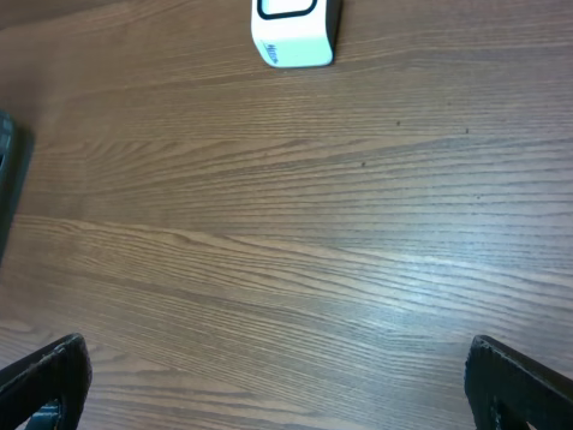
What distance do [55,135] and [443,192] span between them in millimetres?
609

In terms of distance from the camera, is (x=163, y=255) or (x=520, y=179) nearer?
(x=520, y=179)

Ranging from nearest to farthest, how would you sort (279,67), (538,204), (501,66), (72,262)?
(538,204)
(501,66)
(279,67)
(72,262)

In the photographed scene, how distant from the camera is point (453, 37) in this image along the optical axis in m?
0.412

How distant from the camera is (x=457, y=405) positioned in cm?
34.0

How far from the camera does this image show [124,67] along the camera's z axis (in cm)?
60.7

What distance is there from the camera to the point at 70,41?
68.4 centimetres

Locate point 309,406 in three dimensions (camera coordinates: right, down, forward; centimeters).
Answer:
(2.2, 19.0, 38.7)

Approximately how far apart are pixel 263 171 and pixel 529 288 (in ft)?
0.958

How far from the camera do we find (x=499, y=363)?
0.082m

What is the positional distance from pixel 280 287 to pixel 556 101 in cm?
32.1

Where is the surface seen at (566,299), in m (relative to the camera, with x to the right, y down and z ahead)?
(0.231, 0.070, 0.326)

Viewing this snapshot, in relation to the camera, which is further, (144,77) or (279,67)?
(144,77)

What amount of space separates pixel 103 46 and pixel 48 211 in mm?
290

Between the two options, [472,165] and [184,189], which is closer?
[472,165]

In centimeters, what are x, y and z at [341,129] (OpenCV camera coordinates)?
(6.2, -9.6, 43.9)

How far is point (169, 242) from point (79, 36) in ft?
1.477

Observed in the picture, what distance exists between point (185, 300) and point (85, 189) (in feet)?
0.845

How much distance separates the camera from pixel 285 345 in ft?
1.344

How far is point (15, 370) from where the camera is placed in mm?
71

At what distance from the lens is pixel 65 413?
0.084m

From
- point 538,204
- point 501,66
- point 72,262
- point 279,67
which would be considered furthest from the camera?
point 72,262

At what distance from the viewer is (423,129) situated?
403mm
